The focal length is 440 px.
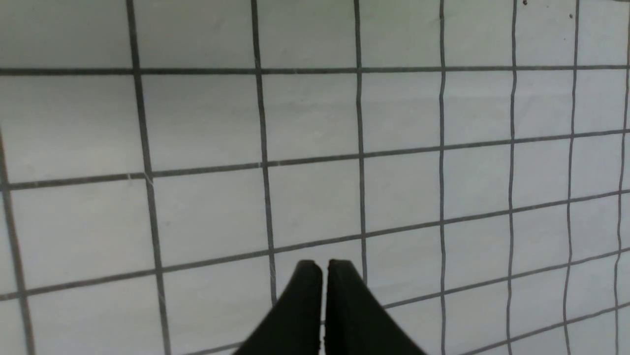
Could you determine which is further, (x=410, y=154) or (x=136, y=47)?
(x=410, y=154)

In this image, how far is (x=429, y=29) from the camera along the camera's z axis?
0.222m

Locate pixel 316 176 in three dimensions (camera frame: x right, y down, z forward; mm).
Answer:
(0, -3, 209)

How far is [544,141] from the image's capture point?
0.867 feet

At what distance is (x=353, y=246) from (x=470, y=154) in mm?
83

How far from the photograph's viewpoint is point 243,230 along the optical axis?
20.0 centimetres

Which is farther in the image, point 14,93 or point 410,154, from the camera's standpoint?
point 410,154

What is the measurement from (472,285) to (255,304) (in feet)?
0.425

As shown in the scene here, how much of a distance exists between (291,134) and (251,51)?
4.0 centimetres

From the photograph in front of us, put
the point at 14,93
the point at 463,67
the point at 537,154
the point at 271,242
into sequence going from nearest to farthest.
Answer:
the point at 14,93 < the point at 271,242 < the point at 463,67 < the point at 537,154

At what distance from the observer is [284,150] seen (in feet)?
0.659

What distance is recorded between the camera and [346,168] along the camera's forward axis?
8.46 inches

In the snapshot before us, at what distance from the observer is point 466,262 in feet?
0.834

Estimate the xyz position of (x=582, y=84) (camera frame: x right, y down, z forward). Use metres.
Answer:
(0.160, -0.060, 0.271)

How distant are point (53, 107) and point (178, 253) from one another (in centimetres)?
7.4

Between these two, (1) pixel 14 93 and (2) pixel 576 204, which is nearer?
(1) pixel 14 93

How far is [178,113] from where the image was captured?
0.590ft

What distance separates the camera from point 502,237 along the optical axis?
262 millimetres

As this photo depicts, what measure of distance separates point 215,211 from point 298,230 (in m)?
0.040

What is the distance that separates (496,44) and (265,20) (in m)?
0.129

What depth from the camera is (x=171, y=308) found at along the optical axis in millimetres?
192

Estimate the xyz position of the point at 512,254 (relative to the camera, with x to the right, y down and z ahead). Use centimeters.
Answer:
(11.6, 4.2, 26.7)

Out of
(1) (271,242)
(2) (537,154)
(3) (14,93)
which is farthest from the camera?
(2) (537,154)
